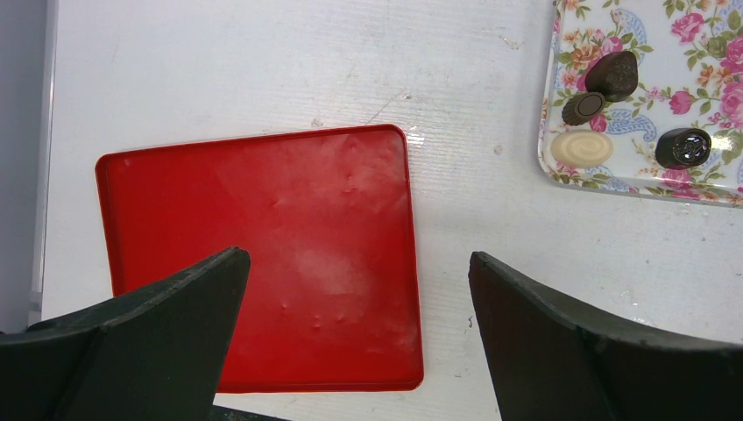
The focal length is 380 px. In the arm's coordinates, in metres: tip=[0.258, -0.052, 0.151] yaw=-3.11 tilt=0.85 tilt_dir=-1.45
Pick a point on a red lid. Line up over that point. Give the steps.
Red lid: at (298, 196)
Going straight down, the gripper lands at: (382, 229)
Error right in the picture: about -0.066 m
Error up in the picture: about 0.025 m
Picture right, in the arm's axes = (cos(yaw), sin(yaw)) = (cos(-3.11), sin(-3.11)) = (-1.000, -0.032)
Picture up, in the arm's axes = (-sin(yaw), cos(yaw)) = (0.032, -1.000)
Move = error right * picture right + error up * picture up = -0.066 * (-1.000, -0.032) + 0.025 * (0.032, -1.000) = (0.067, -0.023) m
New position = tip + move = (0.258, -0.052) + (0.067, -0.023) = (0.325, -0.075) m
Distance to move = sqrt(0.067^2 + (-0.023)^2) = 0.071 m
Lined up already (within 0.02 m)? 0.071 >= 0.02, so no
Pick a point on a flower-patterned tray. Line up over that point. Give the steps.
Flower-patterned tray: at (682, 34)
Going straight down, the gripper lands at: (382, 229)
Error right in the picture: about 0.203 m
Error up in the picture: about 0.137 m
Picture right, in the arm's axes = (cos(yaw), sin(yaw)) = (cos(-3.11), sin(-3.11)) = (-1.000, -0.032)
Picture up, in the arm's axes = (-sin(yaw), cos(yaw)) = (0.032, -1.000)
Move = error right * picture right + error up * picture up = 0.203 * (-1.000, -0.032) + 0.137 * (0.032, -1.000) = (-0.199, -0.143) m
New position = tip + move = (0.258, -0.052) + (-0.199, -0.143) = (0.059, -0.195) m
Distance to move = sqrt((-0.199)^2 + (-0.143)^2) = 0.245 m
Lined up already (within 0.02 m)? 0.245 >= 0.02, so no
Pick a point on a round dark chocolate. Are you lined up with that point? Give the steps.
Round dark chocolate: at (684, 144)
Going straight down, the gripper lands at: (382, 229)
Error right in the picture: about 0.200 m
Error up in the picture: about 0.062 m
Picture right, in the arm's axes = (cos(yaw), sin(yaw)) = (cos(-3.11), sin(-3.11)) = (-1.000, -0.032)
Picture up, in the arm's axes = (-sin(yaw), cos(yaw)) = (0.032, -1.000)
Move = error right * picture right + error up * picture up = 0.200 * (-1.000, -0.032) + 0.062 * (0.032, -1.000) = (-0.198, -0.068) m
New position = tip + move = (0.258, -0.052) + (-0.198, -0.068) = (0.060, -0.120) m
Distance to move = sqrt((-0.198)^2 + (-0.068)^2) = 0.209 m
Lined up (within 0.02 m)? 0.209 >= 0.02, so no
